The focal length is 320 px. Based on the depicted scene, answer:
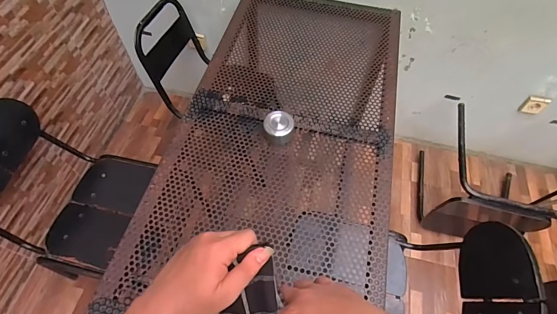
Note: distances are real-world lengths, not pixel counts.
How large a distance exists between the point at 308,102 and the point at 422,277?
94.4 centimetres

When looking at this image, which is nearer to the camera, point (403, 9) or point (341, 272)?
point (341, 272)

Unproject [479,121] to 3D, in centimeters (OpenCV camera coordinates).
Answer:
(97.8, -17.1, 158.0)

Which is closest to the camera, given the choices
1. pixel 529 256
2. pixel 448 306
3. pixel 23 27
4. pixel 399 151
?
pixel 529 256

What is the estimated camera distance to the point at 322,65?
41.92 inches

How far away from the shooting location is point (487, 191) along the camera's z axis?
1.61m

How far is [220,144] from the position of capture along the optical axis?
0.88 m

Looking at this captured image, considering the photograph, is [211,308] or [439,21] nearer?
[211,308]

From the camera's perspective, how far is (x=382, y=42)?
1.12 metres

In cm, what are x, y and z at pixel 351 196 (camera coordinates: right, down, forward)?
(18.3, 9.8, 81.3)

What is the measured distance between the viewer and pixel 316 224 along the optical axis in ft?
2.51

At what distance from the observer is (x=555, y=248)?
1.43m

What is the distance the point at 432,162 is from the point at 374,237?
3.488ft

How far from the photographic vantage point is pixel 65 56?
131.7 centimetres

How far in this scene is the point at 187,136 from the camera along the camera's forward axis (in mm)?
875

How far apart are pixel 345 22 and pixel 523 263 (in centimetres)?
90.1

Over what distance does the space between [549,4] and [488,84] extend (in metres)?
0.41

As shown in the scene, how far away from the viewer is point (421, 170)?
162.6cm

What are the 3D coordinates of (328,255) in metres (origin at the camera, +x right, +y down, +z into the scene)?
(0.112, 0.220, 0.729)

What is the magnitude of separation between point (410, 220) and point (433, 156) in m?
0.37

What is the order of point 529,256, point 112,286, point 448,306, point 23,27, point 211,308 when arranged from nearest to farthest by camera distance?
point 211,308
point 112,286
point 529,256
point 23,27
point 448,306

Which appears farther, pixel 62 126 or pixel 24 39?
pixel 62 126

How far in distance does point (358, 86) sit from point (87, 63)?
1192 millimetres
